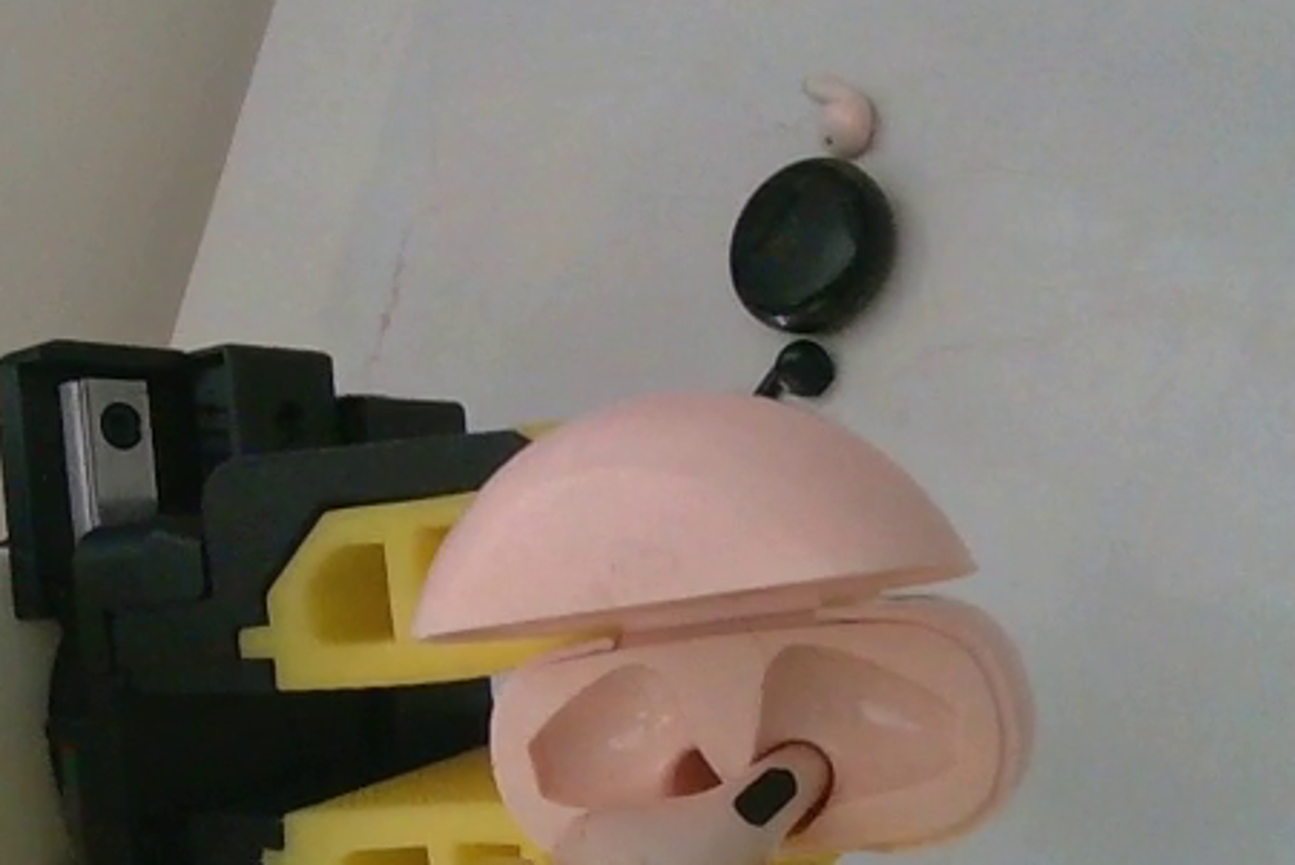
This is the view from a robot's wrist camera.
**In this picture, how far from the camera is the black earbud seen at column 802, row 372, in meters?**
The black earbud seen at column 802, row 372 sits about 0.317 meters away.

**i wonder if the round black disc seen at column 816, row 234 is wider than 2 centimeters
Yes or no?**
Yes

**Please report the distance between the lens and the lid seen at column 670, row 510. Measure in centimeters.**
Around 8.5 centimeters.

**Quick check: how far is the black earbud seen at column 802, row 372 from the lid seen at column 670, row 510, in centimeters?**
I'd say 24.0 centimeters.

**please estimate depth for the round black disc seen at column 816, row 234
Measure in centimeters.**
I'd estimate 30.7 centimeters.

